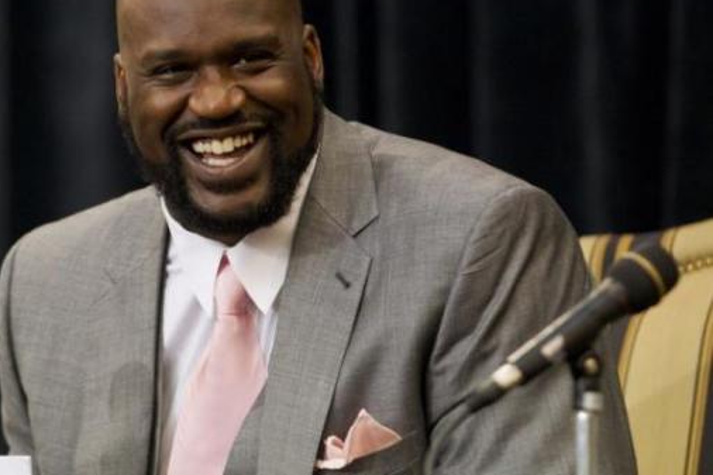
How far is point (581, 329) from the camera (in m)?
3.857
